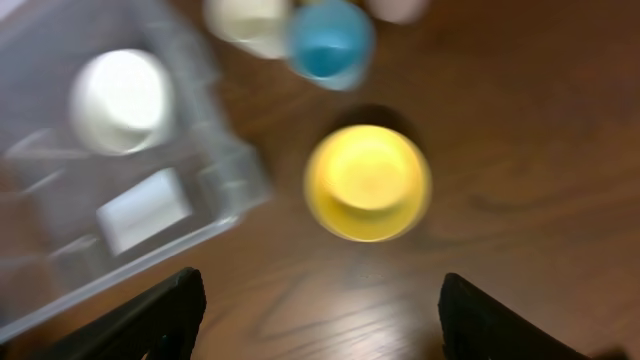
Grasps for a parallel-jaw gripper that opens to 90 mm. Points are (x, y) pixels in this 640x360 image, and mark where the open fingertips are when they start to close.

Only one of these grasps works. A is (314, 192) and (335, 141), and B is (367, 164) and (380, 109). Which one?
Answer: B

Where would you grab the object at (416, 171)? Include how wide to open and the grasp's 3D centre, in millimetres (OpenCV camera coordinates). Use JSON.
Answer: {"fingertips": [[380, 208], [395, 240]], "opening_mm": 39, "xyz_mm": [78, 51, 358]}

